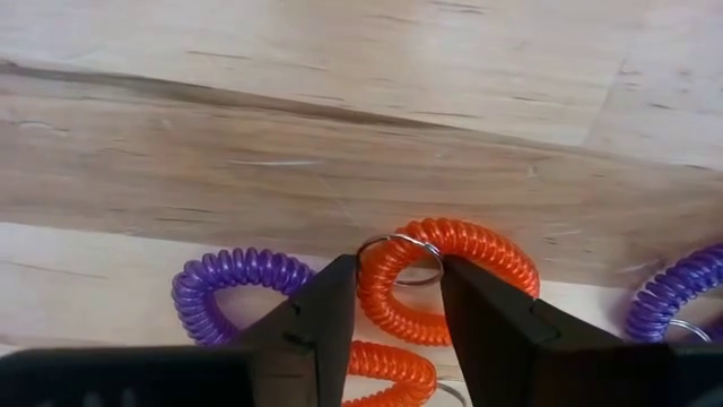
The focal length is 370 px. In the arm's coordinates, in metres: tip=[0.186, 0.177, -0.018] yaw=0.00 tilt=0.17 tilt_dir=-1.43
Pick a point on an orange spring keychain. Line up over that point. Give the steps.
Orange spring keychain: pixel (461, 239)
Going straight down, the gripper lands at: (400, 267)
Gap right in the image ≈ 0.017 m
Gap up in the image ≈ 0.009 m
Image right, in the arm's axes = (cos(yaw), sin(yaw)) = (cos(0.00), sin(0.00)) = (1.000, 0.000)
Image up, in the arm's axes = (-sin(yaw), cos(yaw)) = (0.000, 1.000)
Move = gap right * image right + gap up * image up = 0.017 * (1.000, 0.000) + 0.009 * (0.000, 1.000) = (0.017, 0.009) m
Goal = tip + move = (0.186, 0.177) + (0.017, 0.009) = (0.203, 0.186) m
Length of the move = sqrt(0.017^2 + 0.009^2) = 0.019 m
Lined up already (within 0.02 m)? 0.019 < 0.02, so yes
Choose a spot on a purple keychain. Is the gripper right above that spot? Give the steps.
Purple keychain: pixel (232, 293)
Going straight down, the gripper lands at: (400, 267)
Gap right in the image ≈ -0.054 m
Gap up in the image ≈ -0.014 m
Image right, in the arm's axes = (cos(yaw), sin(yaw)) = (cos(0.00), sin(0.00)) = (1.000, 0.000)
Image up, in the arm's axes = (-sin(yaw), cos(yaw)) = (0.000, 1.000)
Move = gap right * image right + gap up * image up = -0.054 * (1.000, 0.000) + (-0.014) * (0.000, 1.000) = (-0.054, -0.014) m
Goal = tip + move = (0.186, 0.177) + (-0.054, -0.014) = (0.132, 0.163) m
Length of the move = sqrt((-0.054)^2 + (-0.014)^2) = 0.056 m
Lined up (within 0.02 m)? 0.056 >= 0.02, so no
